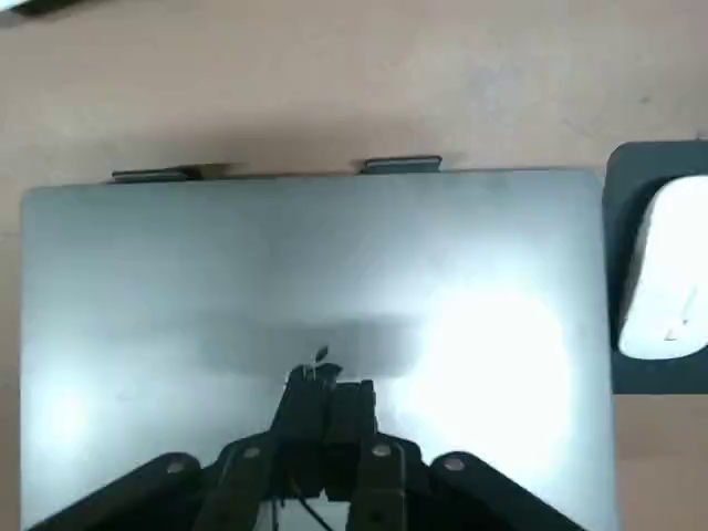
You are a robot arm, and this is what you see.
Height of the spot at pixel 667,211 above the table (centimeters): 2
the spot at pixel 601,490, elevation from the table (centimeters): 8
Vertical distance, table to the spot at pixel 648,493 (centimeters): 0
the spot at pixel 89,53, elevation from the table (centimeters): 0
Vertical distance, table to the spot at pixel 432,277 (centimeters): 4
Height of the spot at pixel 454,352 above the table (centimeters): 6
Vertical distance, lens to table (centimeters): 25
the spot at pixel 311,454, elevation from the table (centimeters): 16
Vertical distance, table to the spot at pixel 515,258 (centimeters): 4
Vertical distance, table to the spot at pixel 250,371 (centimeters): 6
